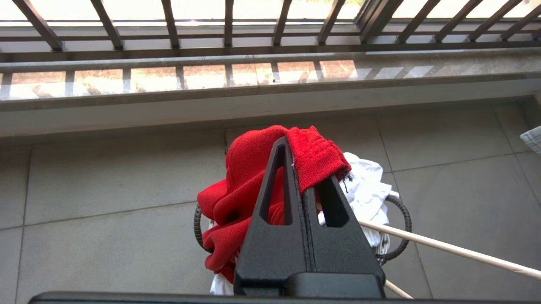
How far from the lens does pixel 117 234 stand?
80.3 centimetres

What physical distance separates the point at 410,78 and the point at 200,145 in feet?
2.280

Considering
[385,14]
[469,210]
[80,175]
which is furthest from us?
[469,210]

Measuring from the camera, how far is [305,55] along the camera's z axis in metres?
0.774

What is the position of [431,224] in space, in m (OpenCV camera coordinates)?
(0.587, 0.248, 0.971)

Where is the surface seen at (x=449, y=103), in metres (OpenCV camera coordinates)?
(0.735, -0.209, 1.093)

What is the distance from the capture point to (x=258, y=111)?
2.876 feet

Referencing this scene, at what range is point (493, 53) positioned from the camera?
908mm

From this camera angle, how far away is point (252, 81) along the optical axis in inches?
28.56

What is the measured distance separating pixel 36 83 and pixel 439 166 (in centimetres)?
128.3

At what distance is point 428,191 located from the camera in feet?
3.306

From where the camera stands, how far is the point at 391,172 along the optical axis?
1.007 meters

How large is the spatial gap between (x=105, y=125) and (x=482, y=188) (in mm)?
1350

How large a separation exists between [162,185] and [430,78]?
35.60 inches

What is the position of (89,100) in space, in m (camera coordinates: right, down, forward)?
(-0.426, -0.132, 0.652)

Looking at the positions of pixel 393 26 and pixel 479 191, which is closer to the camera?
pixel 393 26

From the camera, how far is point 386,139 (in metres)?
1.047

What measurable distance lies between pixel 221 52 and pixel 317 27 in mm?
269

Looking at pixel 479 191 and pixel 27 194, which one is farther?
pixel 479 191

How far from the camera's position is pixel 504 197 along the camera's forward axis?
1.053 m

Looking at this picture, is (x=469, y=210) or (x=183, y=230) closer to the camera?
(x=183, y=230)

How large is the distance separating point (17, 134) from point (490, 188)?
1.609 metres

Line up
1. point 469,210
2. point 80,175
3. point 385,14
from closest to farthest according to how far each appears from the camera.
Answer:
point 385,14 < point 80,175 < point 469,210
